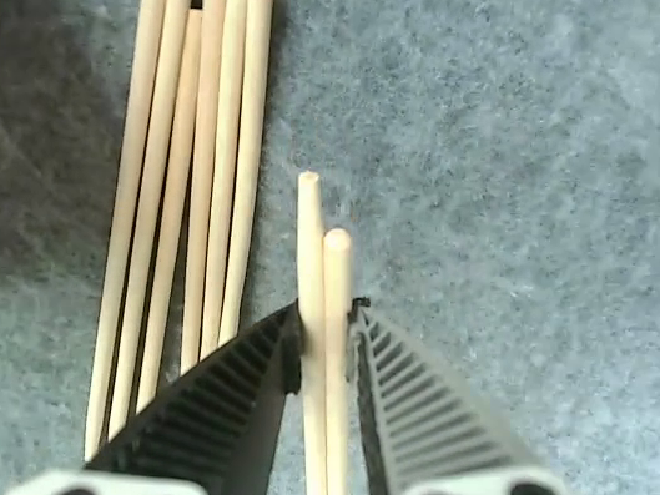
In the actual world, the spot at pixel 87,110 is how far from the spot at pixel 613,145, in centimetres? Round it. 14 cm
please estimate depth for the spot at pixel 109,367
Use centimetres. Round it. 19 cm
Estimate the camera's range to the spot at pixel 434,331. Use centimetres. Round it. 18 cm
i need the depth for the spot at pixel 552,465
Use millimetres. 213 mm
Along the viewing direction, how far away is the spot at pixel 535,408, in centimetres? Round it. 20 cm
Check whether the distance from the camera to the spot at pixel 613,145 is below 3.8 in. no
